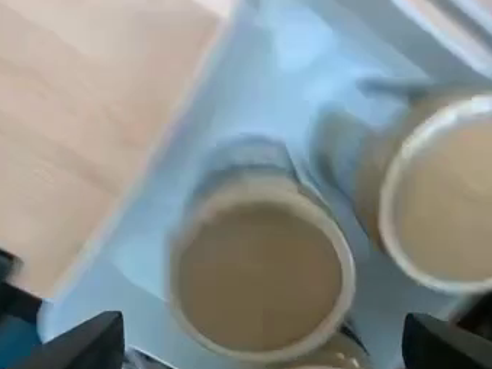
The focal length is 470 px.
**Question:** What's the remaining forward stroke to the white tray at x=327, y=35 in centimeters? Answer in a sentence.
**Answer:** Along where the gripper points, the separation between its tips and the white tray at x=327, y=35 is 14.7 cm.

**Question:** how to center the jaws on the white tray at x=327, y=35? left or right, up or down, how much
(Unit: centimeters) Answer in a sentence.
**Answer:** Aligning the claw with the white tray at x=327, y=35 in the end effector's frame takes 4.0 cm right and 7.1 cm up.

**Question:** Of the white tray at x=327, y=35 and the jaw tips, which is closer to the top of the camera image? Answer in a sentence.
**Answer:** The white tray at x=327, y=35 is closer to the top edge than the jaw tips.

